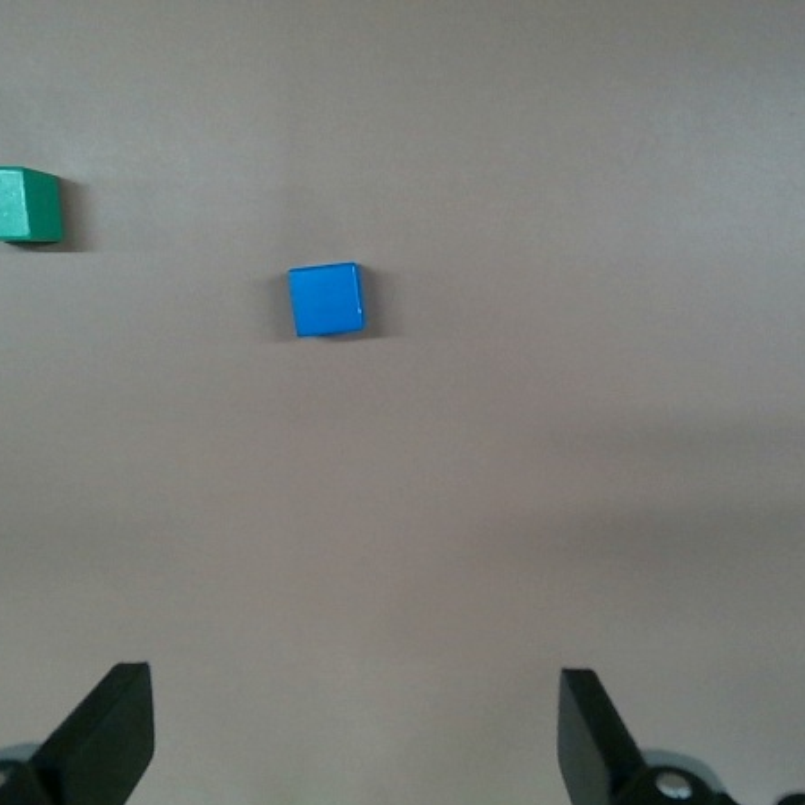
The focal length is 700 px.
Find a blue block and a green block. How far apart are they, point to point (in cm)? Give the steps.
Blue block: at (328, 297), depth ≈ 50.5 cm
Green block: at (8, 201), depth ≈ 48.5 cm
Gap across the image ≈ 23.4 cm
Depth gap = 50.5 − 48.5 = 2.0 cm
Straight-line distance = √(gap across the image² + depth gap²) = √(23.4² + 2.0²) = 23.5 cm
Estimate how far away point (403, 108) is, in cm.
52.2
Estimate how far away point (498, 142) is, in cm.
52.9
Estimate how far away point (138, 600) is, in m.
0.606
